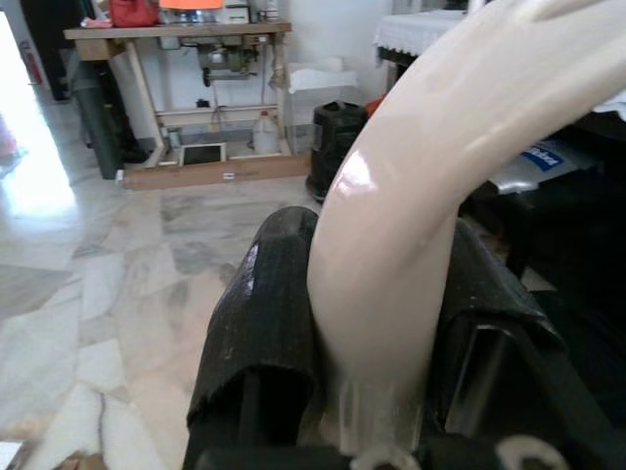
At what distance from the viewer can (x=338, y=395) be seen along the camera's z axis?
63 millimetres

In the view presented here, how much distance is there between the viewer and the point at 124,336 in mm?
1148

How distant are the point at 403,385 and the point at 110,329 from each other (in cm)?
129.6

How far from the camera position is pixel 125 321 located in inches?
47.15

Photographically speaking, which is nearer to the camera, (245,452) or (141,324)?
(245,452)

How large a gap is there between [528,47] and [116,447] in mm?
1069

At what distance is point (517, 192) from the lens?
2.858ft

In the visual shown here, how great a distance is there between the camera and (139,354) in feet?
3.580

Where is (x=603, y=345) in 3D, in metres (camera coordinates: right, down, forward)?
(0.613, 0.243, 0.834)

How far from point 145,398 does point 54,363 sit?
1.006 ft

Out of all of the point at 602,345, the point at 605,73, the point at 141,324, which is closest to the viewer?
the point at 605,73

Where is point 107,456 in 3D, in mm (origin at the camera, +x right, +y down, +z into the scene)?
(-449, 494, 861)

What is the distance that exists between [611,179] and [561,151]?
0.117m

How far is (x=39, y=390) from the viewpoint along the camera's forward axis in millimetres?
1002

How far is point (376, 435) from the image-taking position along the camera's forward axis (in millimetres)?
65

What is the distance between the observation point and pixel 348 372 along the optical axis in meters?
0.062

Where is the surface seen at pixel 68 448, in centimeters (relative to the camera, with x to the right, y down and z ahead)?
(-54.0, 48.5, 87.7)

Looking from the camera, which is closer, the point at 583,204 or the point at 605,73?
the point at 605,73

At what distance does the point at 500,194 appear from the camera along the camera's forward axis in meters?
0.912

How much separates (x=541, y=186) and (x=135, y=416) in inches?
42.05

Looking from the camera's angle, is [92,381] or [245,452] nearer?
[245,452]

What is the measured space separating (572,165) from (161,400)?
110.5 cm

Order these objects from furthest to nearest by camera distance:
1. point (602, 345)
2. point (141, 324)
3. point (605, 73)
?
point (141, 324) → point (602, 345) → point (605, 73)
